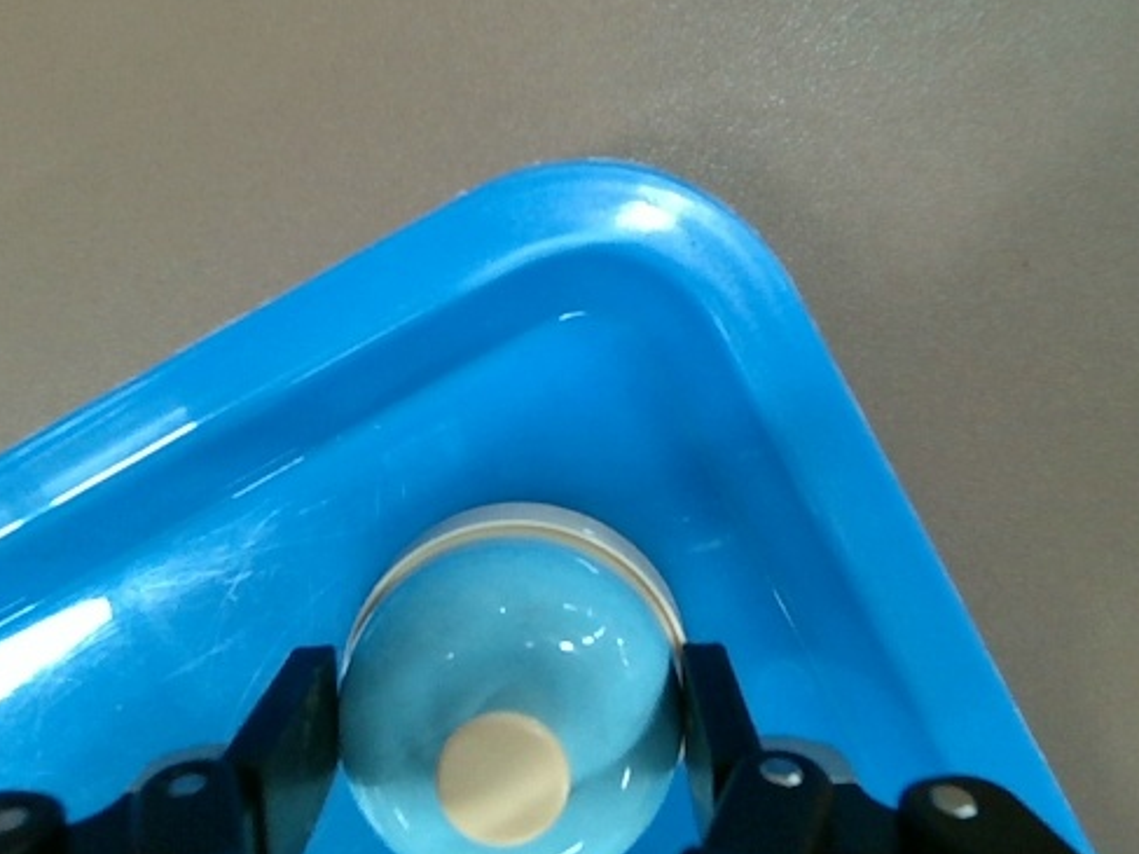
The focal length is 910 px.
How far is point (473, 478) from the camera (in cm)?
17.1
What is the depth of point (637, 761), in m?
0.133
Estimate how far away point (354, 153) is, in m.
0.171
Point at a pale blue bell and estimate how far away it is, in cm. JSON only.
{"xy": [504, 714], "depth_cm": 12.5}
